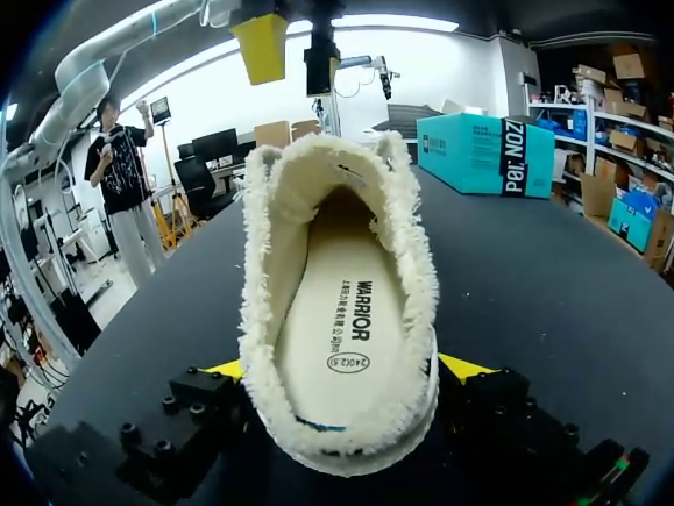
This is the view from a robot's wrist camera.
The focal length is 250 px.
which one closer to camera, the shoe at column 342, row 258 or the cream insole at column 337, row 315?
cream insole
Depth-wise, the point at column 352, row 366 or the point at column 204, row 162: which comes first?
point at column 352, row 366
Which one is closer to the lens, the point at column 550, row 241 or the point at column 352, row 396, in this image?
point at column 352, row 396
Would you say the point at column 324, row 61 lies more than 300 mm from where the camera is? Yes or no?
No.
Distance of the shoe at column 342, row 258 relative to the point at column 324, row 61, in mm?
168
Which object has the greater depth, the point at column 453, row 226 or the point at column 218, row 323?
point at column 453, row 226
